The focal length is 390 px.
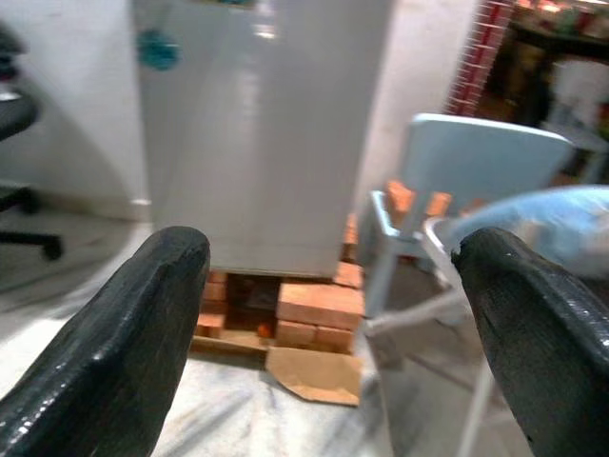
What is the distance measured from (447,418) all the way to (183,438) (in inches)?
24.23

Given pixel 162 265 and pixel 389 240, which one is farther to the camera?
pixel 389 240

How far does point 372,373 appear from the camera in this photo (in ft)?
3.302

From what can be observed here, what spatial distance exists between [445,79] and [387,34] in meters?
0.474

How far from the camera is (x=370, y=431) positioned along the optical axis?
2.894 ft

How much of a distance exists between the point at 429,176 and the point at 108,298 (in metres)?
0.917

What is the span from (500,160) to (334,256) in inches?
17.44

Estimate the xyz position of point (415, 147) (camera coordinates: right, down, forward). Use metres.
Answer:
(0.250, -0.176, 0.869)

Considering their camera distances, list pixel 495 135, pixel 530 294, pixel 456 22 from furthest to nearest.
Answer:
pixel 456 22
pixel 495 135
pixel 530 294

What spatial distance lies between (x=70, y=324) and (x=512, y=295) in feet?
0.268

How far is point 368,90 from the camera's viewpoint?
0.760 metres

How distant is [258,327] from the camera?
3.552 ft

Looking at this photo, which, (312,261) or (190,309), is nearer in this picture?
(190,309)

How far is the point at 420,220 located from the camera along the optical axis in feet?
3.287

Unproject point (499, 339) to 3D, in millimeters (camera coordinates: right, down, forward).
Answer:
(42, 25, 83)

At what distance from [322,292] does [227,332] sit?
0.965 feet

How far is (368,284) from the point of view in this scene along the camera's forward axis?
1.141m

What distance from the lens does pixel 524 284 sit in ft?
0.245

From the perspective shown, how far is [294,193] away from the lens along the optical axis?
856mm

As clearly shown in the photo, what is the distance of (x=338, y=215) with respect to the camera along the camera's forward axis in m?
0.889

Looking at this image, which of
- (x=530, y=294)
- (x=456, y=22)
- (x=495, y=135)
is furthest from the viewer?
(x=456, y=22)

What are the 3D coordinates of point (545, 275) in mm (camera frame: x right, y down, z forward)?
(45, 9, 72)

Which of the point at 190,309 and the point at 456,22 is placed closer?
the point at 190,309
